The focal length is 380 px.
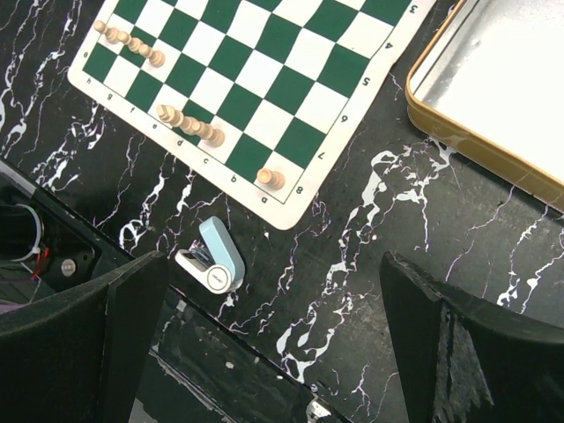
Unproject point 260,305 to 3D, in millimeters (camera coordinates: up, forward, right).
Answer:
(-87, 355, -20)

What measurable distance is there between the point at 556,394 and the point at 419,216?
0.27m

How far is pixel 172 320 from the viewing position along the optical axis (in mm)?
387

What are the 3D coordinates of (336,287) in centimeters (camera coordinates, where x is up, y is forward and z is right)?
(-6.7, 33.2, 4.8)

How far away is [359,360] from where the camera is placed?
32.1cm

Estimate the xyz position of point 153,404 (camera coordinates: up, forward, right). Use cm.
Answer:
(-19.5, 38.5, -12.9)

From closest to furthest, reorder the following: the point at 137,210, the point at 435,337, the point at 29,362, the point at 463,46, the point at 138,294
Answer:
1. the point at 29,362
2. the point at 435,337
3. the point at 138,294
4. the point at 463,46
5. the point at 137,210

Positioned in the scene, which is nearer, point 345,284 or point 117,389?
point 117,389

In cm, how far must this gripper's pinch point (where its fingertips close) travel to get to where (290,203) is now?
20.3

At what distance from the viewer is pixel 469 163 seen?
0.991 feet

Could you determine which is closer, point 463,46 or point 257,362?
point 463,46

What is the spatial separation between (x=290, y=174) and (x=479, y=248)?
0.559 feet

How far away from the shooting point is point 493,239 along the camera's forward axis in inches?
11.52

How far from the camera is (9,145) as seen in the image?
1.578 ft

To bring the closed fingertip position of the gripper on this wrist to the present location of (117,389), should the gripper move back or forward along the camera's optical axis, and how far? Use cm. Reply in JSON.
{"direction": "back", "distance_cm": 4.2}

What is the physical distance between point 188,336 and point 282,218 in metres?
0.15

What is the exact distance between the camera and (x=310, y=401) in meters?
0.33

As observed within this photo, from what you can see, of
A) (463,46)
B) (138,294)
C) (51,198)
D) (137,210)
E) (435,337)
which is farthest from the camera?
(51,198)

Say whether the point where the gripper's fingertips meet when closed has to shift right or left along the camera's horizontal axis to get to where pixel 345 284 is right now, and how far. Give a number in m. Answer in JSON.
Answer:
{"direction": "right", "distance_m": 0.060}

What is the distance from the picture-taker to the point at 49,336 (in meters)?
0.08

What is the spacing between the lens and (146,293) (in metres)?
0.13

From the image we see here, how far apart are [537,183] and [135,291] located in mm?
267

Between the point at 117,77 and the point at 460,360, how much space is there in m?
0.45

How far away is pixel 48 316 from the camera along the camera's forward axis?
0.268ft

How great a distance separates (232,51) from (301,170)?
14.3cm

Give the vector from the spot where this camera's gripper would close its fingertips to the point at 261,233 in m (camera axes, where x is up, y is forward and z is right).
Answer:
(-0.002, 0.210, -0.015)

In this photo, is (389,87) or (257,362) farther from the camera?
(257,362)
